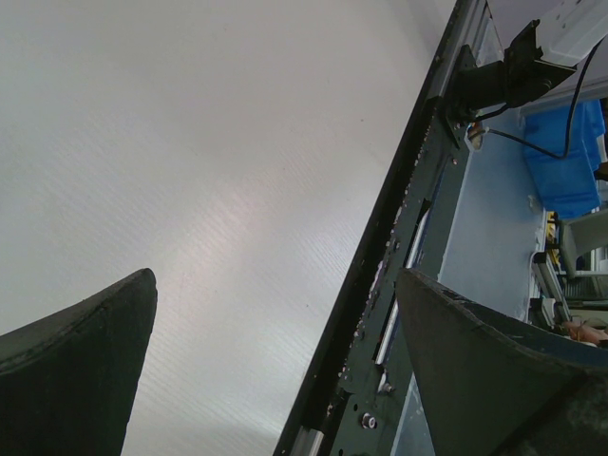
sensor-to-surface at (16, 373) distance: 6.7 cm
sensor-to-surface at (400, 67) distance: 53.1 cm
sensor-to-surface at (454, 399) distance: 10.3 cm
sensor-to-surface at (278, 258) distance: 33.3 cm
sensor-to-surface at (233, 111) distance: 31.0 cm
